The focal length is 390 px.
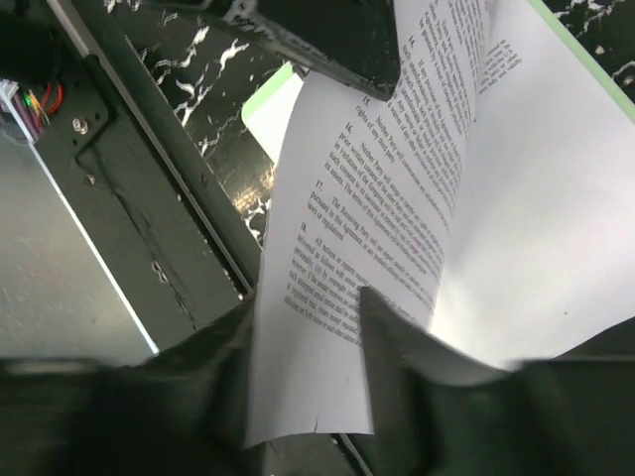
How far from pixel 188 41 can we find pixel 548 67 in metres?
0.297

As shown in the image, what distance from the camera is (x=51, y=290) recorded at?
0.446 metres

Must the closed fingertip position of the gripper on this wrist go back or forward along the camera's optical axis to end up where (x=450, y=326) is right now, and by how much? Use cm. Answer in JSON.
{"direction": "forward", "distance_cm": 15.7}

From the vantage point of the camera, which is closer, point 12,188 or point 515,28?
point 515,28

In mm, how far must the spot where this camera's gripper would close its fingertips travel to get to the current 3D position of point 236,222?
226

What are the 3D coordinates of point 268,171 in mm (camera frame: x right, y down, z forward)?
(-46, -62, 341)

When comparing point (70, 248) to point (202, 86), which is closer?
point (202, 86)

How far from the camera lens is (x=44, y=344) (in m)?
0.462

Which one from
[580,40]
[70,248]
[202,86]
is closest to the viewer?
[580,40]

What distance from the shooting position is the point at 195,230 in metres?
0.371

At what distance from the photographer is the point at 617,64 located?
25.1cm

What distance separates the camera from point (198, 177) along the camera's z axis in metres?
0.365

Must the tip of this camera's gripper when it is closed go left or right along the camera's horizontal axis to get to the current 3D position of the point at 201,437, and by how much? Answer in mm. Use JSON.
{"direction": "left", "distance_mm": 17}

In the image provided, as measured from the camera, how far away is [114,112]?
38.3 cm

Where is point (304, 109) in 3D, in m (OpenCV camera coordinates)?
(-0.005, -0.041, 0.121)

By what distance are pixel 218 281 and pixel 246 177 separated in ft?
0.336

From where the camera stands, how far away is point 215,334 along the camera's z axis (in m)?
0.090

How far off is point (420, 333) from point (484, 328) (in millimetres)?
232

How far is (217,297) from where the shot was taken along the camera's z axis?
1.220 ft

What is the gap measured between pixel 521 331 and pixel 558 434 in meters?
0.294

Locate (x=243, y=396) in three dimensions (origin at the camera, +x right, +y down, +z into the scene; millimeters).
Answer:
(-16, 32, 80)

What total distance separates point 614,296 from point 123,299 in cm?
43.9

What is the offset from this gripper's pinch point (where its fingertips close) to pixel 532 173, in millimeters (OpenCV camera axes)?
(151, -68, 124)

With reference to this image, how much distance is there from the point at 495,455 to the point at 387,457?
0.052m

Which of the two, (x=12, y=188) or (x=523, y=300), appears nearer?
(x=523, y=300)

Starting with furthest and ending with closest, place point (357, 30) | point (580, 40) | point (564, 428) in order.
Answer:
1. point (580, 40)
2. point (357, 30)
3. point (564, 428)

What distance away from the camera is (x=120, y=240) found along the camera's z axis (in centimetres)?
40.0
